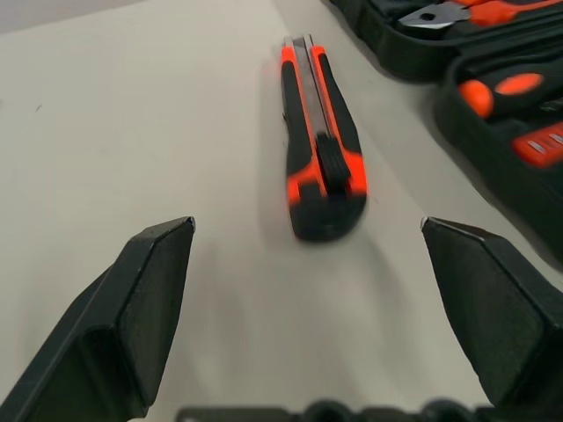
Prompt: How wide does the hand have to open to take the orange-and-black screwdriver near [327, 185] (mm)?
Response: 34 millimetres

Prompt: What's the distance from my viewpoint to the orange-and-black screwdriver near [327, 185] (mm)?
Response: 157 millimetres

